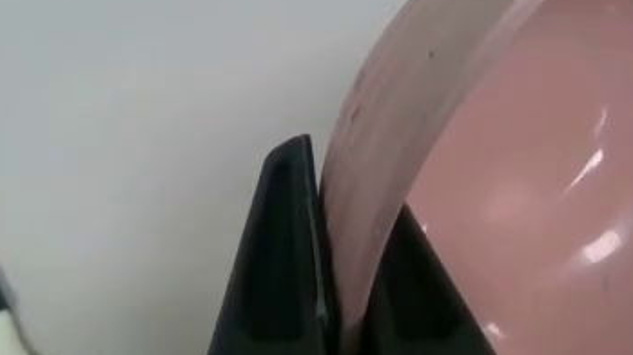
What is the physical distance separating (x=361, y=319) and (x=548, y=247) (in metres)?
0.09

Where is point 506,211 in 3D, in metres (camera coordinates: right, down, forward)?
(0.047, 0.008, 0.150)

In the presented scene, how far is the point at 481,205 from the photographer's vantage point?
0.15 metres

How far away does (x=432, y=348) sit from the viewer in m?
0.07

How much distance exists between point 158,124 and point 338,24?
0.14m

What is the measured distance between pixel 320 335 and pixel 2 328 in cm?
20.6

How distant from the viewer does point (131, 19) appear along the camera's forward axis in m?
0.34

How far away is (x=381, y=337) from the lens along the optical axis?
0.247 feet

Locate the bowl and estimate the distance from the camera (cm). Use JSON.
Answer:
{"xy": [608, 167], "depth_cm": 15.3}

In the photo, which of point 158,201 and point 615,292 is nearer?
point 615,292

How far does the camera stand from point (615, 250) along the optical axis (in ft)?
0.52

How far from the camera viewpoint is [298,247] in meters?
0.09

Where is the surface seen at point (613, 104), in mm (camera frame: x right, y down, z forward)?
(71, -18, 146)

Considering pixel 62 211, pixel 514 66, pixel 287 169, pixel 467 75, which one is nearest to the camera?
pixel 467 75

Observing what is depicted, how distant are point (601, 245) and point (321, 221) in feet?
0.32

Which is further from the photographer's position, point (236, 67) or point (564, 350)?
point (236, 67)

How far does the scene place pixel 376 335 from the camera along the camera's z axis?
7.6 cm

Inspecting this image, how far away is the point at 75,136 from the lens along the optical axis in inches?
11.44
